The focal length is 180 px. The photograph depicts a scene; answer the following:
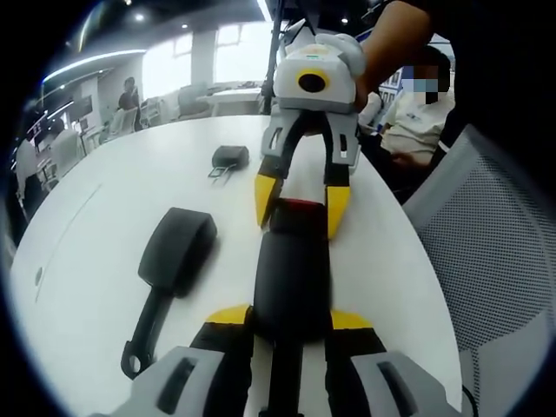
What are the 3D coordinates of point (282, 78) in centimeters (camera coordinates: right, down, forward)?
(-0.2, -13.4, 13.0)

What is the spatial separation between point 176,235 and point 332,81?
0.190 m

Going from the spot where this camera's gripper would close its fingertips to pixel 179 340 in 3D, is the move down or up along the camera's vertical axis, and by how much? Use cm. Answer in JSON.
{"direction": "down", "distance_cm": 2.5}

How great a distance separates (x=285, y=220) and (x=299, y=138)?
0.102 meters

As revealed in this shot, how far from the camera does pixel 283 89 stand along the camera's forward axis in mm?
143

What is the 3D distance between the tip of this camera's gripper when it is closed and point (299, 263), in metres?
0.034

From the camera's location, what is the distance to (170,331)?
0.102 m

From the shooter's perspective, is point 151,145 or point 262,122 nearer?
point 151,145

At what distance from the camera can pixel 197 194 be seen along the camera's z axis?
0.721 ft

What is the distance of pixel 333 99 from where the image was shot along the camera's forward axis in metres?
0.142

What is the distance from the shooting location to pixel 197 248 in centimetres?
14.0

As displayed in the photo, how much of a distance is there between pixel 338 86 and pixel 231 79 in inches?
193.01

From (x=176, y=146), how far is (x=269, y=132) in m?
0.302

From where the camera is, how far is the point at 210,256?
6.13 inches

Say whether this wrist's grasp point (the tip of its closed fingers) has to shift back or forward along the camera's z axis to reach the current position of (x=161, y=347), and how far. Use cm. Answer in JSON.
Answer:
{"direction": "back", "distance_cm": 2.5}

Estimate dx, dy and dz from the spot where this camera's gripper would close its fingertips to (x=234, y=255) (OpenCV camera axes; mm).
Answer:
(-49, -31, 44)

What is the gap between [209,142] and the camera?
0.359 metres

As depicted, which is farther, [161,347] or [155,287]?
[155,287]

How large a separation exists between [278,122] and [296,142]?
0.103ft

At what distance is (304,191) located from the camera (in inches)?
9.47

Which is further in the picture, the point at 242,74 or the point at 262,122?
the point at 242,74

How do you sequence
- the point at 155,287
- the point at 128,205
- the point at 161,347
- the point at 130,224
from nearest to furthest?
the point at 161,347 → the point at 155,287 → the point at 130,224 → the point at 128,205

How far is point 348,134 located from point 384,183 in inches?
6.68

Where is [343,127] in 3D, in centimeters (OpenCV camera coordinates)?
(5.9, -9.9, 16.2)

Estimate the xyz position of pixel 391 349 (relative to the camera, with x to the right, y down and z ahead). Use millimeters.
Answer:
(84, 98, 103)

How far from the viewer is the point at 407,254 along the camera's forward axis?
0.175 m

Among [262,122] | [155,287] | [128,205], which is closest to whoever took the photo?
[155,287]
